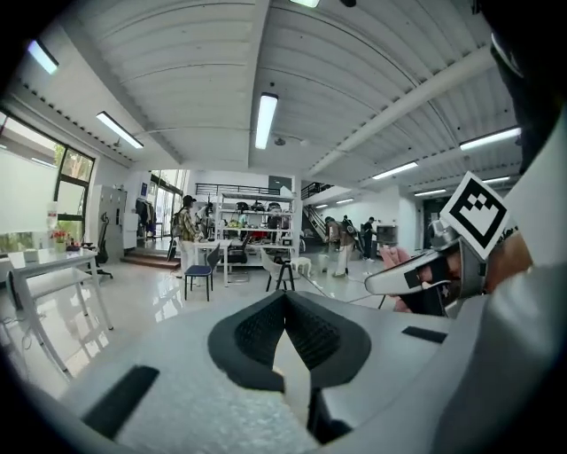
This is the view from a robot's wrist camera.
Could you estimate how far the surface at (x=286, y=103) is from the camera in m? Just the number.
1.58
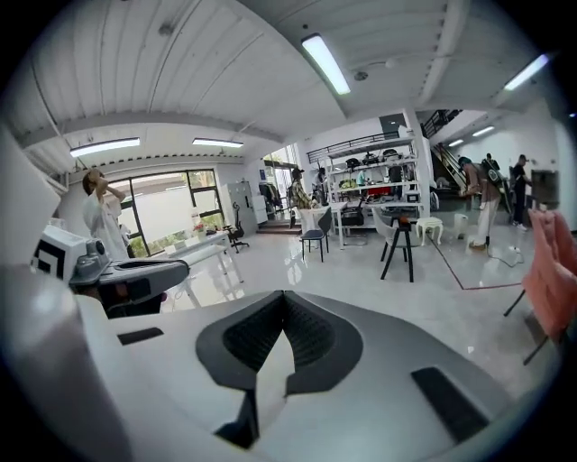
Could you estimate how far the surface at (x=302, y=101) is from the camera in m? Just the number.
2.11
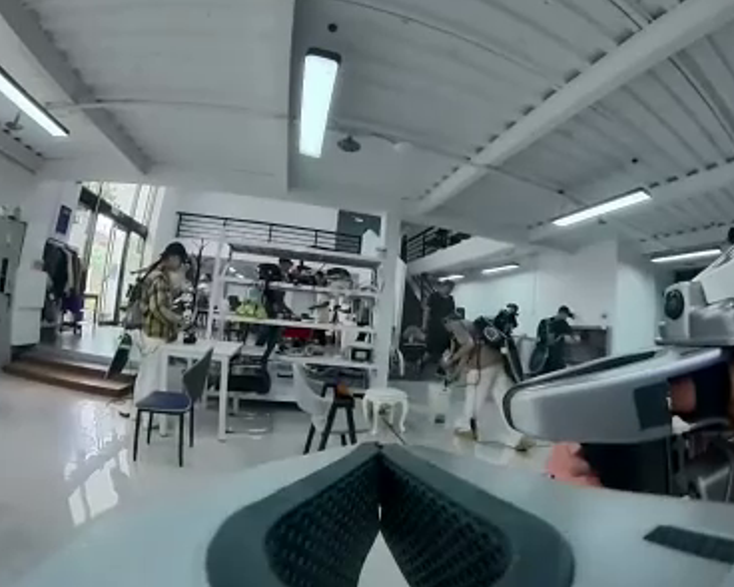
Could you estimate how far the surface at (x=375, y=296) is from the camera in m? Just the number.
3.61
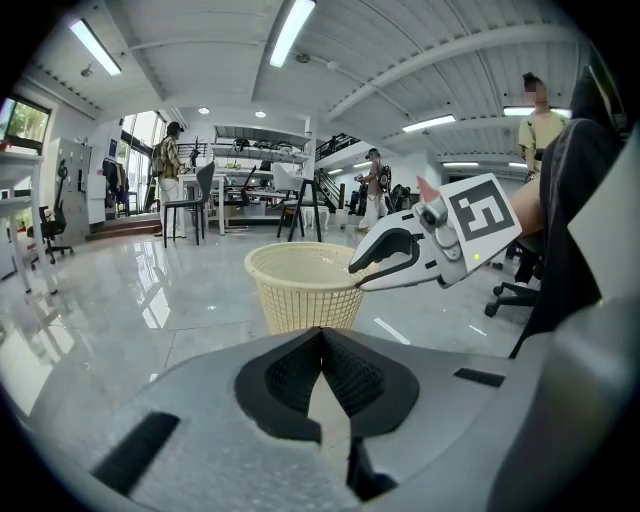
Could you estimate how far the surface at (x=222, y=307) is from the camera in m? Just the number.
0.49
